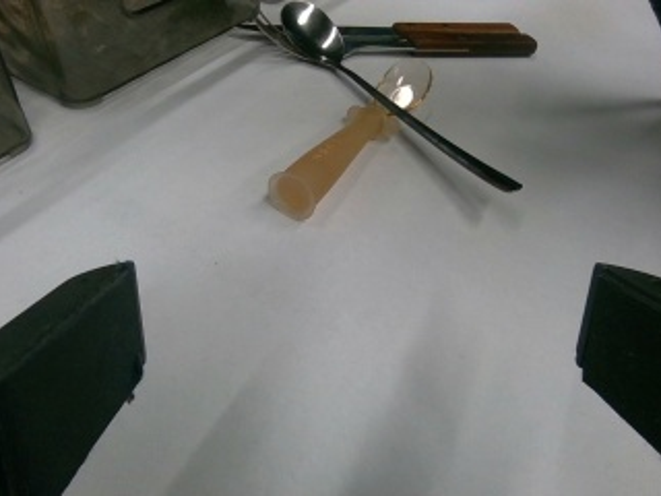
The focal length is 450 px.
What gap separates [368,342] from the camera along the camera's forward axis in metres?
0.147

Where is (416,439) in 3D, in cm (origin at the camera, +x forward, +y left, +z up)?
(12.9, -2.4, -5.5)

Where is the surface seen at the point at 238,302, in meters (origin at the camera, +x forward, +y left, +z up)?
(0.148, 0.031, -0.018)

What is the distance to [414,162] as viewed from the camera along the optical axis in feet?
0.707

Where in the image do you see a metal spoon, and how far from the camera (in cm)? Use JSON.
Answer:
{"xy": [312, 29], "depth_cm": 25.9}

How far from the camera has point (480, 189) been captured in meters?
0.210

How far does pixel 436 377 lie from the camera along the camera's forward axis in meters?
0.143

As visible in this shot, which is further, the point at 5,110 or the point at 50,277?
the point at 5,110

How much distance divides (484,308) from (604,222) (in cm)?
9.1

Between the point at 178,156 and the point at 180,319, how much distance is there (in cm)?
8.1

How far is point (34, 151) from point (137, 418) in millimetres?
123

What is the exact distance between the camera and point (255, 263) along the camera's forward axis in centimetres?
16.0

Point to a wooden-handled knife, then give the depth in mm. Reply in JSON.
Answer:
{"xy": [459, 38], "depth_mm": 299}

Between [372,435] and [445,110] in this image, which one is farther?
[445,110]

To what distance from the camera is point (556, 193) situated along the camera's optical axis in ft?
0.719

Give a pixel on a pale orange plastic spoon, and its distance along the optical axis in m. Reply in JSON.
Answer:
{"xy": [343, 145], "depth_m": 0.197}

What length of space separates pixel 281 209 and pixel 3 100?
0.110m

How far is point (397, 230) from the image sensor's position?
183 millimetres

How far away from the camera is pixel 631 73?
0.331 m

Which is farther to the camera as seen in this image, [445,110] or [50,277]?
[445,110]
